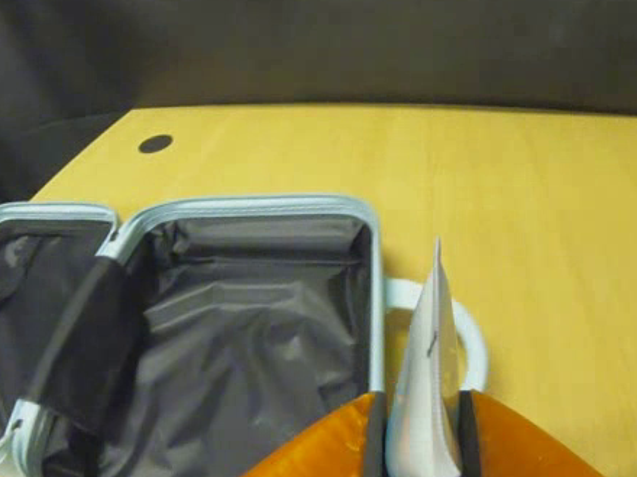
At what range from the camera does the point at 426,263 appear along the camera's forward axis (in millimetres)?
415

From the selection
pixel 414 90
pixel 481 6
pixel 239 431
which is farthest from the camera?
pixel 414 90

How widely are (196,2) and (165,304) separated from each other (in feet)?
1.60

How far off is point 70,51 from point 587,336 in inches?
34.64

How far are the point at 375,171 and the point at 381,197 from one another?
0.06m

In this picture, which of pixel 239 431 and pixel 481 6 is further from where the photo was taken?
pixel 481 6

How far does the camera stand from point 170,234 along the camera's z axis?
0.41 meters

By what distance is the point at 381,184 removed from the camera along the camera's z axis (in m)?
0.52

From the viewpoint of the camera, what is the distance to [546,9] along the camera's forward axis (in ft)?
1.64

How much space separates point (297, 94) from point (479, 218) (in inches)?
14.91

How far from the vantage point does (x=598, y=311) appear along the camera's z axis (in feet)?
1.10

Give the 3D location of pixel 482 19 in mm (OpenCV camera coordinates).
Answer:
(209, -339, 533)

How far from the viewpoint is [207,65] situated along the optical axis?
664 millimetres

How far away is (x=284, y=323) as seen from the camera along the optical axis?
36.9 cm

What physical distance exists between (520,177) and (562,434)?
34.8 cm

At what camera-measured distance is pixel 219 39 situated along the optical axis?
0.62 m

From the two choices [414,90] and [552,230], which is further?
[414,90]

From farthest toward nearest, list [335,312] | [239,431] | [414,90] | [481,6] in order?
[414,90] → [481,6] → [335,312] → [239,431]

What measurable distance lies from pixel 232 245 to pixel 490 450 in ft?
1.11

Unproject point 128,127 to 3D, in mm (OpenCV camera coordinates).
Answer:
(-331, -199, 719)

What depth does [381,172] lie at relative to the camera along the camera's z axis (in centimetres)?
54.3

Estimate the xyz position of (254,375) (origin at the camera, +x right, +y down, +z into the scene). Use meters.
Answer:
(-0.052, 0.115, 0.333)
